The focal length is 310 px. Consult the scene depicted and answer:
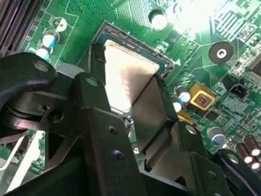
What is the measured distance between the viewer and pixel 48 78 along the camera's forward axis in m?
0.104

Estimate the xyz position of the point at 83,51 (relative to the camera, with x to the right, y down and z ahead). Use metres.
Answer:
(-0.024, -0.024, 0.154)

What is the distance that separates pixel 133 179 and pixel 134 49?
86 millimetres

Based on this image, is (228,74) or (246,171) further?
(228,74)

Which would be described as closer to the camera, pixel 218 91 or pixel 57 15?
pixel 57 15

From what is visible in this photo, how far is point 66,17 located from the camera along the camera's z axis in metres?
0.144

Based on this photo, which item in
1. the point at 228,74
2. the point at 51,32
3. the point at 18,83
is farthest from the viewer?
the point at 228,74

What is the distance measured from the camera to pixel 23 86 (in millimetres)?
94

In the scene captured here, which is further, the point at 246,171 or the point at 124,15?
the point at 124,15

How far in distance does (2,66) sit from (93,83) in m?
0.032

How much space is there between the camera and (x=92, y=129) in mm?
85

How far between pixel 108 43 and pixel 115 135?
2.63 inches

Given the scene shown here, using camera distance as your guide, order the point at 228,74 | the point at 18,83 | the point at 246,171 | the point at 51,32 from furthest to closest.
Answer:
the point at 228,74 > the point at 51,32 > the point at 246,171 > the point at 18,83

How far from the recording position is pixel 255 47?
6.30 inches

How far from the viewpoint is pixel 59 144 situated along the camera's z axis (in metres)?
0.106

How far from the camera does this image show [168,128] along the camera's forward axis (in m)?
0.130

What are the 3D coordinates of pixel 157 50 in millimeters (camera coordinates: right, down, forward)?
(13, -24, 157)

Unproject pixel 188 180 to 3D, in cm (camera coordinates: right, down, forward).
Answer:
(1.8, 2.5, 9.6)

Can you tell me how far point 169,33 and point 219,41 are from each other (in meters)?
0.025

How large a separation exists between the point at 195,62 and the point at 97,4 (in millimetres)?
59

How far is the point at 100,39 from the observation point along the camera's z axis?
0.148m

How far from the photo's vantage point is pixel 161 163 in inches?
4.80

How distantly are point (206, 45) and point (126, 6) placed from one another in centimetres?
4.5
